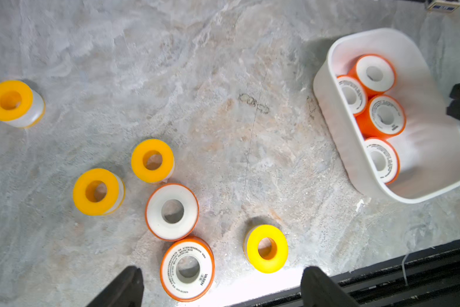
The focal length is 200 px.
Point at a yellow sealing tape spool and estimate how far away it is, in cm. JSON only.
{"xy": [269, 263], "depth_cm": 27.1}
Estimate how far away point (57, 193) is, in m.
0.289
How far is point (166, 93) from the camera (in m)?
0.332
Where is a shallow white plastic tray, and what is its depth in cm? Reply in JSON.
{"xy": [432, 147], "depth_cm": 33.7}
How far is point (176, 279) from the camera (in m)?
0.262
